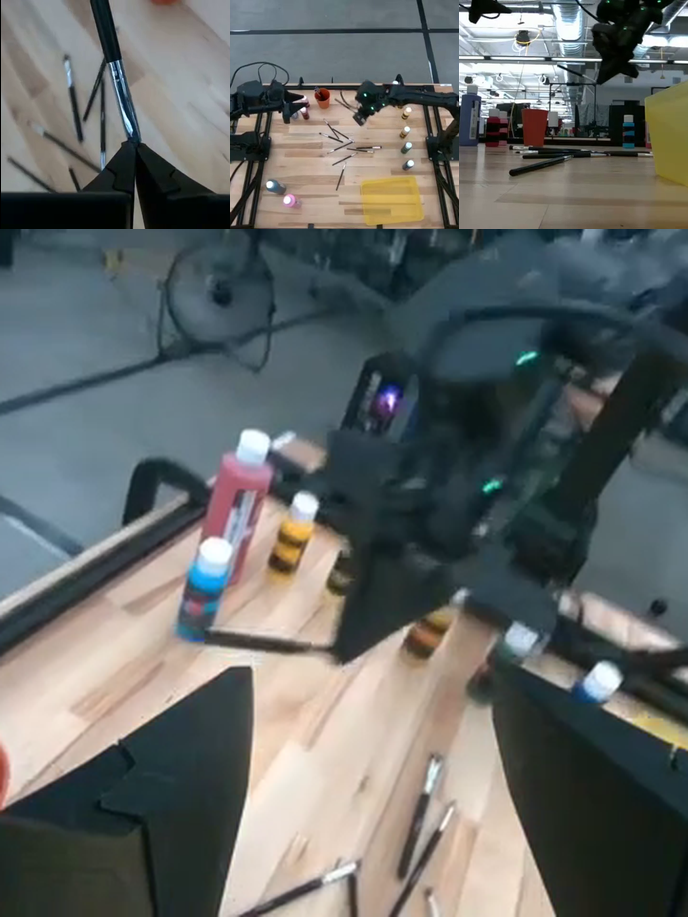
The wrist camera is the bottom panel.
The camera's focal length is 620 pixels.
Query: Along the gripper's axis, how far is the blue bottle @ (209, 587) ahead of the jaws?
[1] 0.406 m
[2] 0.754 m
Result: 1
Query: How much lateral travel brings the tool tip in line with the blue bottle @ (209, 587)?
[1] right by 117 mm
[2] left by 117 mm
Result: 2
